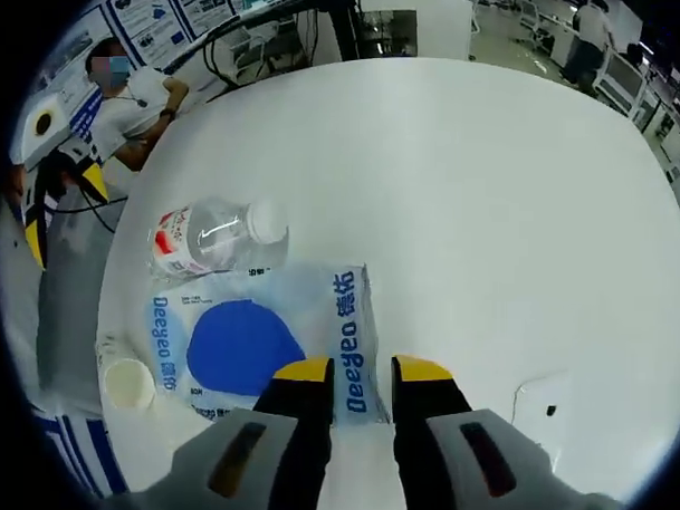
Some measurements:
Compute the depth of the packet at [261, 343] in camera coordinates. Around 15.1 centimeters
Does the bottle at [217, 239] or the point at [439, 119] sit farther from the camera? The point at [439, 119]
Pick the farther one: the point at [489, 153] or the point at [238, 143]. The point at [238, 143]
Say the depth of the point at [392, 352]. Around 14.2 centimeters
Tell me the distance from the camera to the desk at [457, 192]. Around 17.1 centimeters
